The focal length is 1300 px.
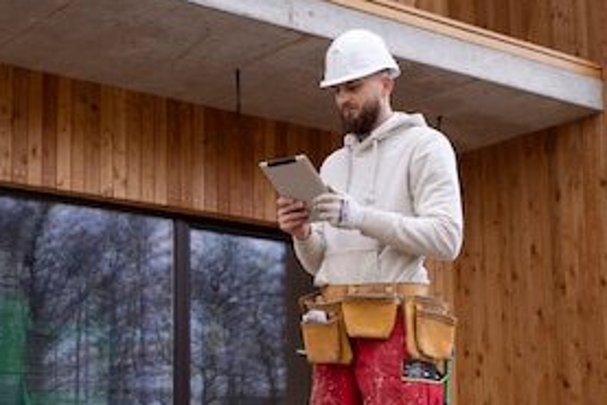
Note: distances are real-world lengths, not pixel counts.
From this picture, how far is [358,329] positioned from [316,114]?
14.1 feet

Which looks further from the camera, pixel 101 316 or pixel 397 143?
pixel 101 316

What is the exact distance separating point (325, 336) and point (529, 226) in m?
4.62

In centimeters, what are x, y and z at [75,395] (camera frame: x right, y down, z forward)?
(-117, 99, 660)

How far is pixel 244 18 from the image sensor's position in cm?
606

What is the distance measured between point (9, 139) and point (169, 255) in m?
1.14

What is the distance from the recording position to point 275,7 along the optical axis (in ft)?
20.1

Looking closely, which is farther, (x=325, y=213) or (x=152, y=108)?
(x=152, y=108)

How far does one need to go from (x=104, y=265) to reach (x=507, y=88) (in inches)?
94.0

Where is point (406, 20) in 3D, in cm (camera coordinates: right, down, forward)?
(52, -92, 670)

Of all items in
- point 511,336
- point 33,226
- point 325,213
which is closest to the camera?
point 325,213

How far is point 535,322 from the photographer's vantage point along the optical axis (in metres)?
7.79

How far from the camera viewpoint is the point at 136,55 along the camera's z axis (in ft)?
21.4

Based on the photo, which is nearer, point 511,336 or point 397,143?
point 397,143

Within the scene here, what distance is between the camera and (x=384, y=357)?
339 centimetres

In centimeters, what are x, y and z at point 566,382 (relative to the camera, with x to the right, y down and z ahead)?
(153, 105, 757)

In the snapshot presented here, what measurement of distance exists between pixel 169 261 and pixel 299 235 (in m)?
3.66

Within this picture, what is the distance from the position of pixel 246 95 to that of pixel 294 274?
119 cm

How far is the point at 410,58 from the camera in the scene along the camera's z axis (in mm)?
6672

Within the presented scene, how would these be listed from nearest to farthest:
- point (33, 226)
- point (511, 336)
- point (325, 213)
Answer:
point (325, 213), point (33, 226), point (511, 336)

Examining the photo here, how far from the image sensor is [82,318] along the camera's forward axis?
6700mm

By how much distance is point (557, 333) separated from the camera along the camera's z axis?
7652mm

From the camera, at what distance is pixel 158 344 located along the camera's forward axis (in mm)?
6990
